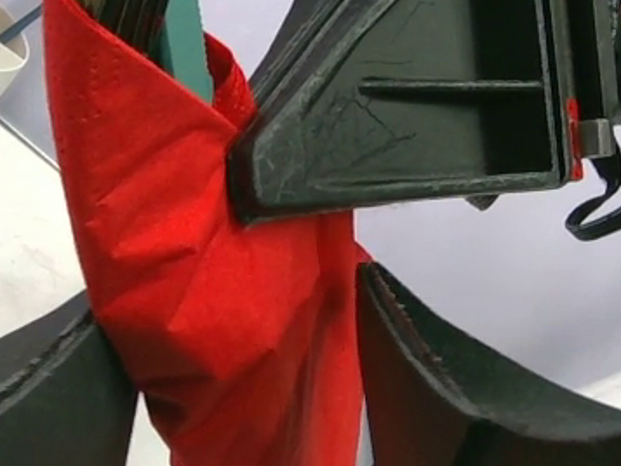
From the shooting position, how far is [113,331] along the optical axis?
108 millimetres

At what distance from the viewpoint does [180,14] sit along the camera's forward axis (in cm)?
9.9

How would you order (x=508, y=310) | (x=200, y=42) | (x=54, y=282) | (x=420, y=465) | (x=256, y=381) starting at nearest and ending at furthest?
(x=420, y=465), (x=200, y=42), (x=256, y=381), (x=54, y=282), (x=508, y=310)

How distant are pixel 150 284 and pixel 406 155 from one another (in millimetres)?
63

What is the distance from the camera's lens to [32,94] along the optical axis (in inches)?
26.60

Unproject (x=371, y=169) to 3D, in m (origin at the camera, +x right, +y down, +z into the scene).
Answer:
(0.012, -0.013, 0.136)

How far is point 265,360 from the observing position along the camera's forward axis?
12.5cm

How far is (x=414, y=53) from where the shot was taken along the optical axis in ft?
0.48

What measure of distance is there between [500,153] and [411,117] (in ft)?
0.10

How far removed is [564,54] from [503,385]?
0.11 metres

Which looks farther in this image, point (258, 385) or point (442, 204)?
point (442, 204)

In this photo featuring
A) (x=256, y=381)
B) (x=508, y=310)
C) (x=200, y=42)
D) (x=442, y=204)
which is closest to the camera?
(x=200, y=42)

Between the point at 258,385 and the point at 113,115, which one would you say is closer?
the point at 113,115

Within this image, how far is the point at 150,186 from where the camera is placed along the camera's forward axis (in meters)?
0.10

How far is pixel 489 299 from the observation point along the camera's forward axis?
0.74m

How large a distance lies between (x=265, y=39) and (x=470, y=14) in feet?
1.65

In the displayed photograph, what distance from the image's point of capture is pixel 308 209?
125mm

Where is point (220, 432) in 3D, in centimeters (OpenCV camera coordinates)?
(-1.7, 3.6, 12.6)

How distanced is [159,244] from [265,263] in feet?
0.09

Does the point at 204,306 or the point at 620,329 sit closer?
the point at 204,306

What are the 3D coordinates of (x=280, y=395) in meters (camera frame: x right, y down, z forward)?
(-0.006, 0.030, 0.130)

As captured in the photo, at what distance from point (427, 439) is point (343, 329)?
7.2cm

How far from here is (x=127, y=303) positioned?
0.11 meters
